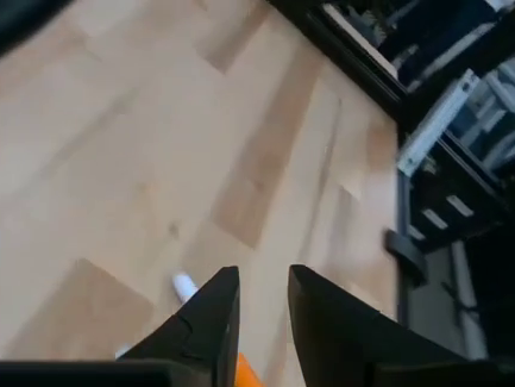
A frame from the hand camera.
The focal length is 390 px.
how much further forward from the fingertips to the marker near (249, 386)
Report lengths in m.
0.061 meters
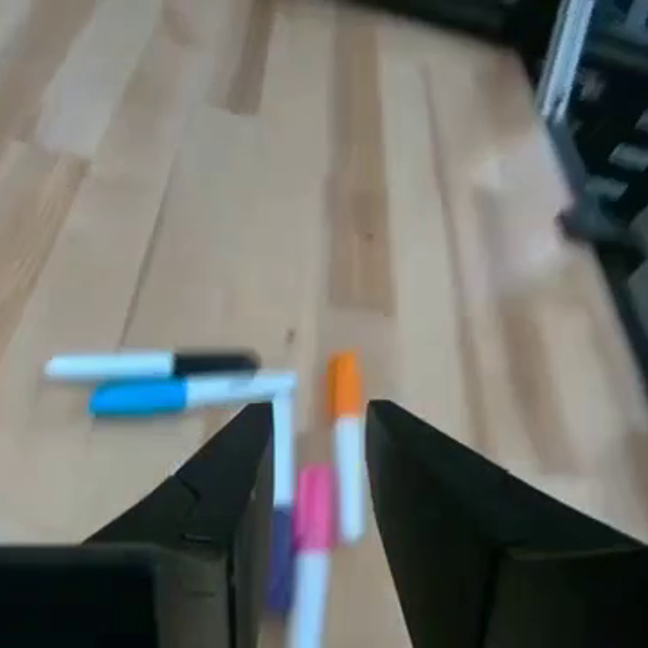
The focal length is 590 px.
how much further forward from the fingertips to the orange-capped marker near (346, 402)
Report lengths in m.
0.132 meters
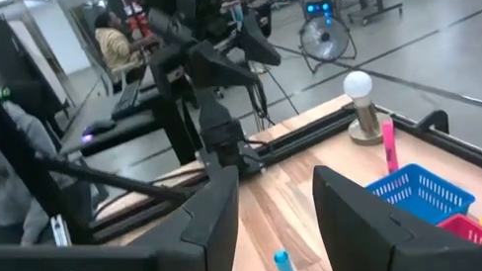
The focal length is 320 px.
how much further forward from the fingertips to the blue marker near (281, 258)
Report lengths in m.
0.188 meters
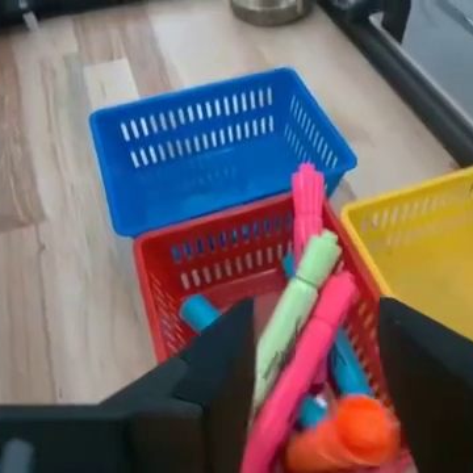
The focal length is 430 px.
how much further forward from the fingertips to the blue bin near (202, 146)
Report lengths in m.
0.247 meters
